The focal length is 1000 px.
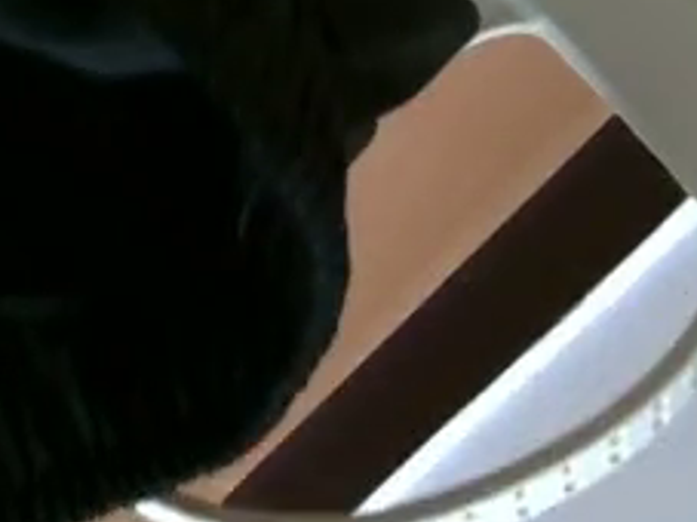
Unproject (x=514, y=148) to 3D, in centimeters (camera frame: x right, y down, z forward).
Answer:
(10.7, -7.3, 66.6)

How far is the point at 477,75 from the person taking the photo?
617 mm

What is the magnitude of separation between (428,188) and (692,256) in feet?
0.549

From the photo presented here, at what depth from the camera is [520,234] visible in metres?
0.710

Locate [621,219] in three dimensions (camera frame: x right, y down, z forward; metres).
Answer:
(0.176, -0.027, 0.663)

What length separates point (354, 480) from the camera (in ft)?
2.364

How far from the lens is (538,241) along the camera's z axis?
0.701 metres

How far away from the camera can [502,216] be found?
0.696 m

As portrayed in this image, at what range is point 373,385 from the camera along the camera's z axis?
2.443 ft

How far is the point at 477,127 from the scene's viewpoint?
645mm

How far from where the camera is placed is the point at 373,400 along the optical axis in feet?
2.439

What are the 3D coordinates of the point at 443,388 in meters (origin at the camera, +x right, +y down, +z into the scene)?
(0.065, 0.089, 0.707)

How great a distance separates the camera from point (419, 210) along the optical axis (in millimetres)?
671
